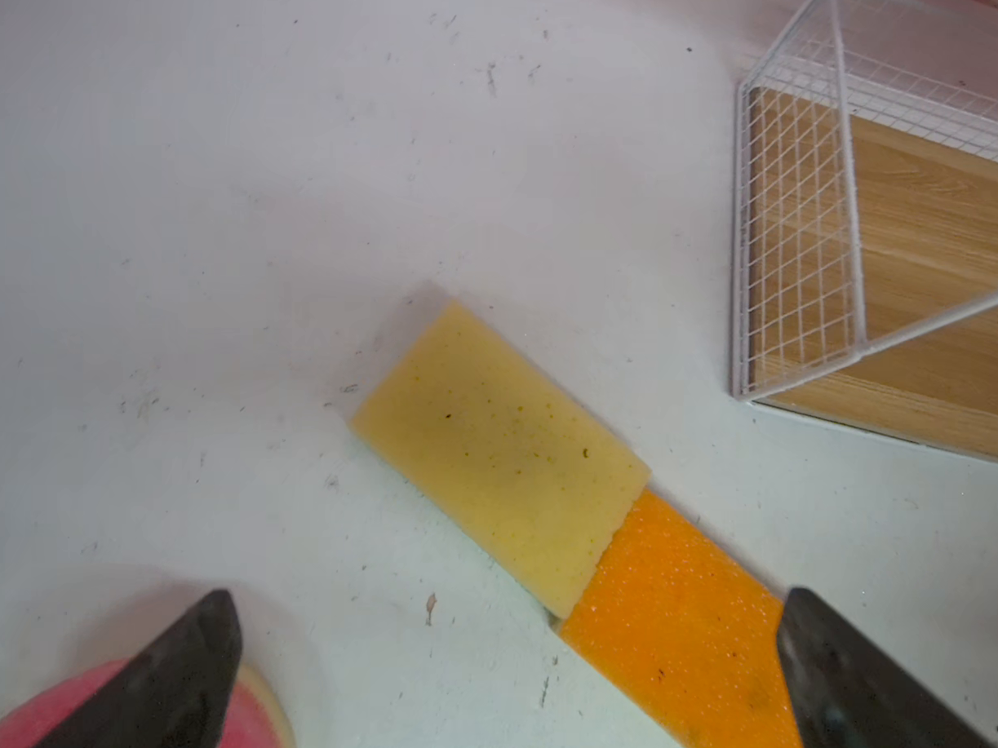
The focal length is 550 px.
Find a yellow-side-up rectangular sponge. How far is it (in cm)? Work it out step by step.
Pixel: (476, 428)
Edges: (400, 361), (607, 545)
Size in the image = sqrt((607 - 400)**2 + (545 - 361)**2) = 277 px
Real size ~ 11.3 cm
Distance = focal length * real size / size in the image = 550 * 11.3 / 277 = 22.4 cm
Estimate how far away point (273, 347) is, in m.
0.247
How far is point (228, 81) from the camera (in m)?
0.287
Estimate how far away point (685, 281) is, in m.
0.299
